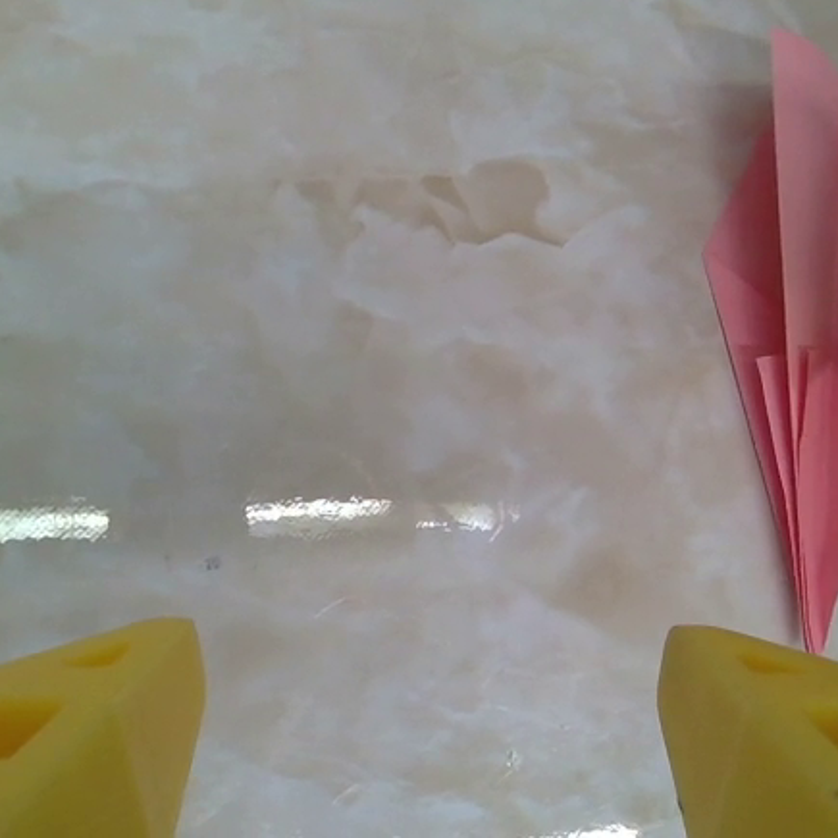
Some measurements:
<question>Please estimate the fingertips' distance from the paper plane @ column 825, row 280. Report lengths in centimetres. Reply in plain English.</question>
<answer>Distance from the fingertips to the paper plane @ column 825, row 280: 21.9 cm.</answer>
